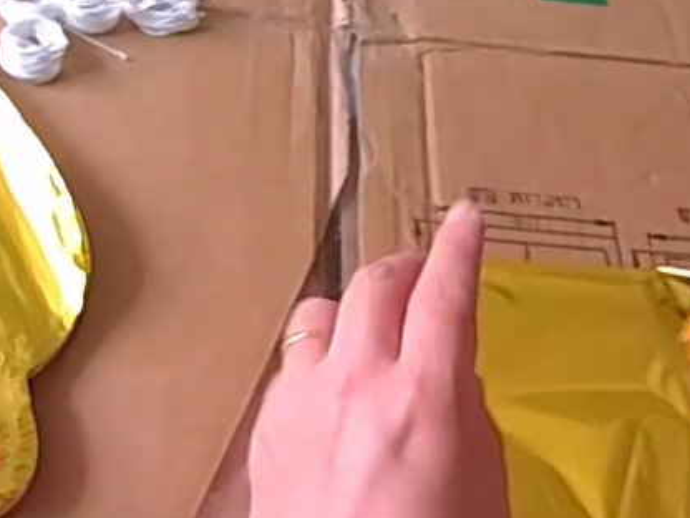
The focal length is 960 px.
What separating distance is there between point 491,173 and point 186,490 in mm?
181

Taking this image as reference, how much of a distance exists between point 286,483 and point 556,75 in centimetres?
23.5

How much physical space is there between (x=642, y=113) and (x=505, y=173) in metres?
0.077

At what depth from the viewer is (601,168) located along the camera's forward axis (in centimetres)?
42.5

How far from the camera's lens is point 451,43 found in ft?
1.435

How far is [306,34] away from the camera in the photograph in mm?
428

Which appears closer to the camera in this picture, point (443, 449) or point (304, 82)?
point (443, 449)

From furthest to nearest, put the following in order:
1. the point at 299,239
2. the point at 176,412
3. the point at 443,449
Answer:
the point at 299,239, the point at 176,412, the point at 443,449

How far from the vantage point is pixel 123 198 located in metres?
0.369

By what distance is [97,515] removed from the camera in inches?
12.48

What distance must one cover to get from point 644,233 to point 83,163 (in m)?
0.230

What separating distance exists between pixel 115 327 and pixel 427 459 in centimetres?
13.0

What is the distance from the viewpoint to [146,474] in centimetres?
32.7

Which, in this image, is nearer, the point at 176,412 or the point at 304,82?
the point at 176,412

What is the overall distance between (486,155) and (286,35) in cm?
10.2

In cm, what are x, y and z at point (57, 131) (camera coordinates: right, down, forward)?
(-11.8, -5.1, 37.8)

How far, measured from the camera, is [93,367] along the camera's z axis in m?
0.339

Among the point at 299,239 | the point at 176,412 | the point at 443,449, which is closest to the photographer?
the point at 443,449

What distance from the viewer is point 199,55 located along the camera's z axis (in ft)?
1.336

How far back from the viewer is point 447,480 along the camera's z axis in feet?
0.912

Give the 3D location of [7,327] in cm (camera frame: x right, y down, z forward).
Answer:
(-11.8, 2.4, 32.9)

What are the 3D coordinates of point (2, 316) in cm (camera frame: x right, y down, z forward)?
(-12.1, 2.0, 33.0)
